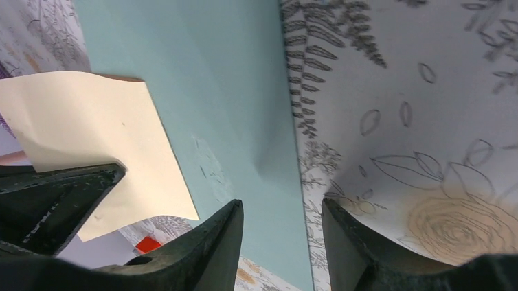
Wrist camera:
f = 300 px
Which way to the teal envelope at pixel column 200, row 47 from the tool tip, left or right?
Left.
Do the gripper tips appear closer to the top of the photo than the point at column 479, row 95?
No.
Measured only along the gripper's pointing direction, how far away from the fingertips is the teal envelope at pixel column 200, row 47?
4.1 cm.
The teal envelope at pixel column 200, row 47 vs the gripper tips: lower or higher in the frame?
Higher.
